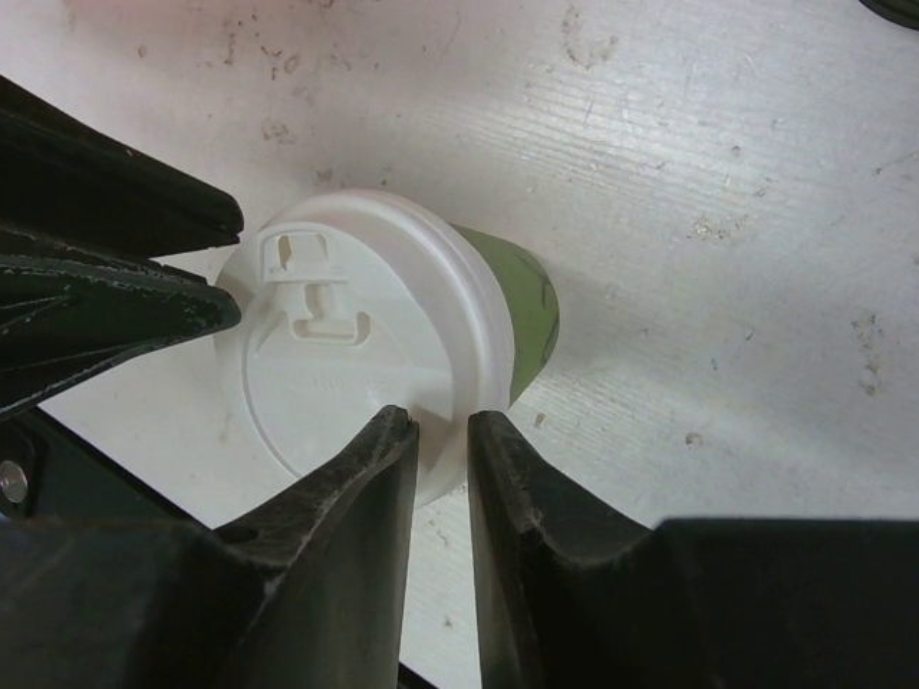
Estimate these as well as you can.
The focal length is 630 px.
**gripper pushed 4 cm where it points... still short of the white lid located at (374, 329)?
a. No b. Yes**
a

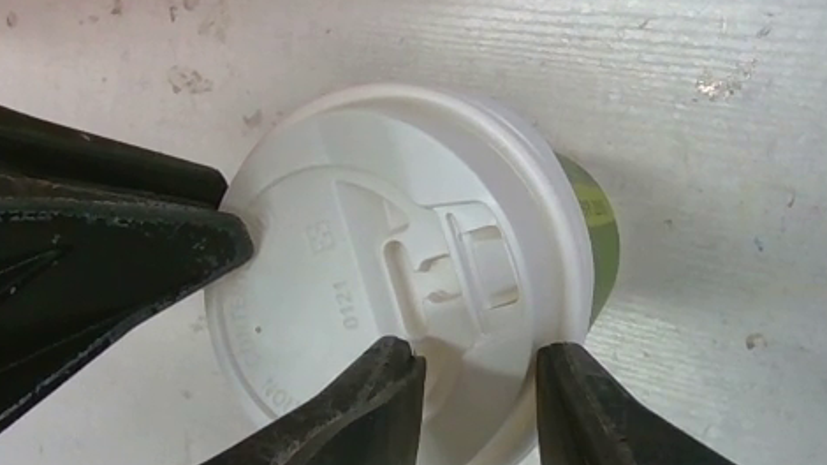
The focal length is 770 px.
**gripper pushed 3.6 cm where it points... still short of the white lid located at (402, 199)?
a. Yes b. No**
b

